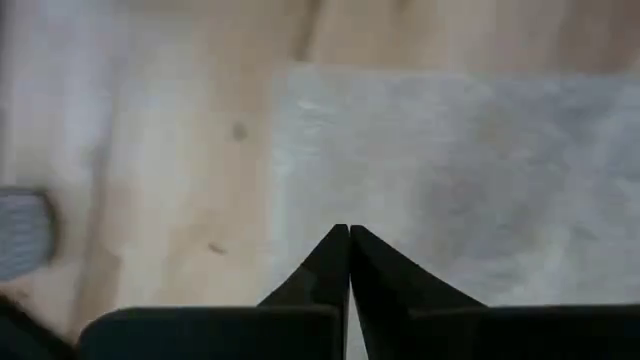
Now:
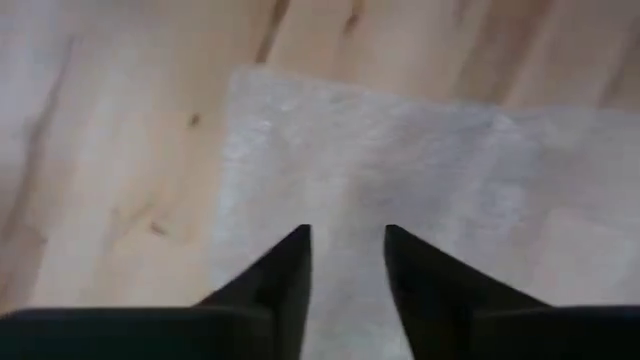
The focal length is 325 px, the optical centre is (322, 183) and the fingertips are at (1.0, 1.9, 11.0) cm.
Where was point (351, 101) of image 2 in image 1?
[414, 90]
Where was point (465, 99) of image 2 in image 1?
[567, 72]
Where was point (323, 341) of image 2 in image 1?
out of view
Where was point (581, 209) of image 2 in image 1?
out of view
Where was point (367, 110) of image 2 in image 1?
[434, 99]
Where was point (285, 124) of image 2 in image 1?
[337, 124]
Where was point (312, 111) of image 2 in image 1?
[367, 107]
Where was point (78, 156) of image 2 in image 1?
[136, 179]
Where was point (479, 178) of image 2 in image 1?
[591, 172]
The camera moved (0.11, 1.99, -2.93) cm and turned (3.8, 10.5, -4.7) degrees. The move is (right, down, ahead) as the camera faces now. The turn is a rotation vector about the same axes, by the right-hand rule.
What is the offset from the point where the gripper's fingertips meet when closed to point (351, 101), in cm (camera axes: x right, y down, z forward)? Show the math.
Match in image 1: (414, 90)
Lens distortion: small
Corrected for the turn = (414, 90) rotated by (-3.8, -10.5, 4.7) degrees = (357, 121)
Parallax in y = 121 - 101 = 20 px
Pixels from centre = 121 - 183 = -62 px
Depth = (focal length * move down - pixels from centre * move ahead) / parallax = (325 * 1.99 - (-62) * (-2.93)) / 20 = (646.75 - 181.66) / 20 = 465.09 / 20 = 23.3 cm
Right of the camera = (x - centre x) * depth / focal length = (351 - 322) * 23.3 / 325 = 2.1 cm
Down from the camera = (y - centre y) * depth / focal length = (101 - 183) * 23.3 / 325 = -5.9 cm
Offset = (right, down, depth) - fingertips = (2.1, -5.9, 23.3) - (1.0, 1.9, 11.0) = (1.1, -7.8, 12.3) cm
If I closed now, would that point be between the fingertips? no
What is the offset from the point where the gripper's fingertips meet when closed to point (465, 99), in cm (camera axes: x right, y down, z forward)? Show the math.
Match in image 1: (567, 72)
Lens distortion: small, but the parallax is too slight for a reliable depth
Estimated depth ~ 22.3 cm
Right of the camera = (x - centre x) * depth / focal length = (465 - 322) * 22.3 / 325 = 9.8 cm
Down from the camera = (y - centre y) * depth / focal length = (99 - 183) * 22.3 / 325 = -5.8 cm
Offset = (right, down, depth) - fingertips = (9.8, -5.8, 22.3) - (1.0, 1.9, 11.0) = (8.8, -7.7, 11.3) cm
If I closed now, would that point be between the fingertips? no
